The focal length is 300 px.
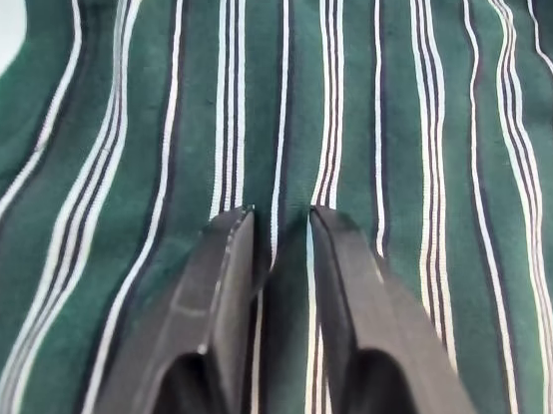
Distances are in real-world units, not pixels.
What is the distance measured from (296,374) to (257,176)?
6.5cm

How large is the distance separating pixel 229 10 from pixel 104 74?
57 millimetres

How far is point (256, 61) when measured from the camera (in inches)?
4.85

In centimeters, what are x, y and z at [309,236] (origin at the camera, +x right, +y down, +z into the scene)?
(1.1, 0.9, 9.5)

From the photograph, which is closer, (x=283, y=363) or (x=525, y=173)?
(x=283, y=363)

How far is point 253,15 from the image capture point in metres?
0.128

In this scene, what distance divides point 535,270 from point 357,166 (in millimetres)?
80

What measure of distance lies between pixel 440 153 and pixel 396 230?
4.0 centimetres

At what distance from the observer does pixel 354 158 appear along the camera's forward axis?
4.73 inches

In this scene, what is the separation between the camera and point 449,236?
0.115 meters

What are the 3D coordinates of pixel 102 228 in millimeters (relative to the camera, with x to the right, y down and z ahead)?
(-54, 7, 94)

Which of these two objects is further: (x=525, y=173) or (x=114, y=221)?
(x=525, y=173)

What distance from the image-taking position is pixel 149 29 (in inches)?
4.57

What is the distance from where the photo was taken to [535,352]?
106mm

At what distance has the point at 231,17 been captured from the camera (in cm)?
12.6

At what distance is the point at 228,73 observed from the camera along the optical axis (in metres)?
0.120

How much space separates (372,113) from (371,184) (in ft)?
0.106

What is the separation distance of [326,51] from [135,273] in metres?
0.116

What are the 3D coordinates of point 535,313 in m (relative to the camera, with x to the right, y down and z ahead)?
(0.095, 0.039, 0.111)

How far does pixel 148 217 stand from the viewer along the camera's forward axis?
9.8cm
